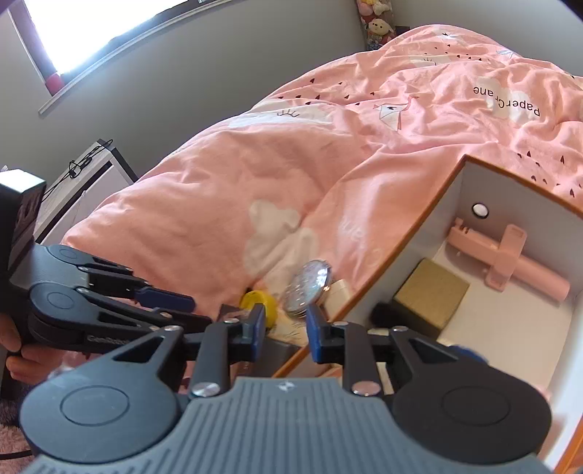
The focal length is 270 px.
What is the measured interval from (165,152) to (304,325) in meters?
1.337

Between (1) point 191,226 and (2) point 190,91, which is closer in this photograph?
(1) point 191,226

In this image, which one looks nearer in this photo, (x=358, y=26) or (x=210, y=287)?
(x=210, y=287)

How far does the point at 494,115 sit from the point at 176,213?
602mm

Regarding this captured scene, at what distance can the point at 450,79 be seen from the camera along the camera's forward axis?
1.448 feet

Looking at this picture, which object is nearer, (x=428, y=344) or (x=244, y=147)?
(x=428, y=344)

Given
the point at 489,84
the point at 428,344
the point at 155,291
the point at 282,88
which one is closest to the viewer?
the point at 428,344

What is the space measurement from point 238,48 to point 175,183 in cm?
134.2

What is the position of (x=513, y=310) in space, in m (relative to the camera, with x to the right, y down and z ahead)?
(0.251, 0.071, 0.217)

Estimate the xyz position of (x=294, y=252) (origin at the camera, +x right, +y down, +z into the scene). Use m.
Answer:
(0.010, 0.008, 0.349)

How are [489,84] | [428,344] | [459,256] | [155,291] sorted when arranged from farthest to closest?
[489,84]
[459,256]
[155,291]
[428,344]

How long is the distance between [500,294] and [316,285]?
21.5 centimetres

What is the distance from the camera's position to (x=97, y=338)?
0.382 ft

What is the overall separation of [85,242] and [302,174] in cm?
31.6

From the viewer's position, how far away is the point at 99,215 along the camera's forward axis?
0.977 ft

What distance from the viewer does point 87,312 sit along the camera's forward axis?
123 millimetres

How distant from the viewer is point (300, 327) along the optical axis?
0.292 meters

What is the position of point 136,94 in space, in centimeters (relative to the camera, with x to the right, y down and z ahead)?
(-73.3, -73.7, 103.5)

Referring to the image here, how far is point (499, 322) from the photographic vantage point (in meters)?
0.219

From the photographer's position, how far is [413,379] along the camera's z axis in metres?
0.056

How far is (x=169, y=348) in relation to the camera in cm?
7.5

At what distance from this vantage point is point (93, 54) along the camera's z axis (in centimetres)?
78.4

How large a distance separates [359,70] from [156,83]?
40.77 inches
